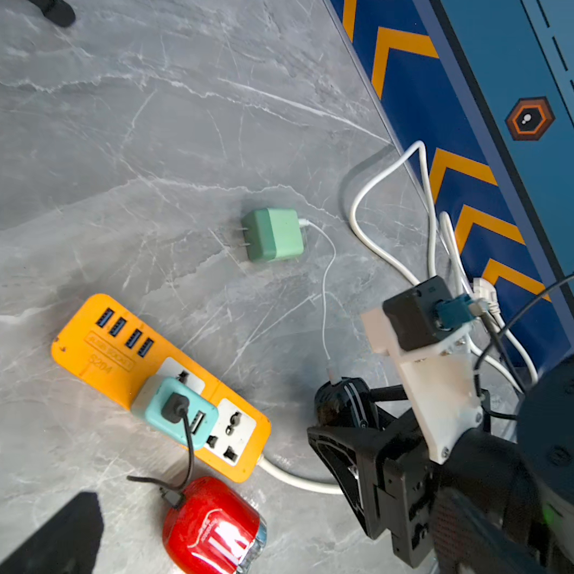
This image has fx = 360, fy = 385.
> Is the green charger or the teal adapter the nearer one?
The teal adapter
> What's the green charger's width? A rough figure will do.
Around 2 in
> Planning a pinch grasp: is the red shaver narrower than the 6 in finger gap?
Yes
> In three-dimensional space, how far apart are the orange strip at (109, 345) and the green charger at (272, 235)? A rough figure will do.
Around 6 in
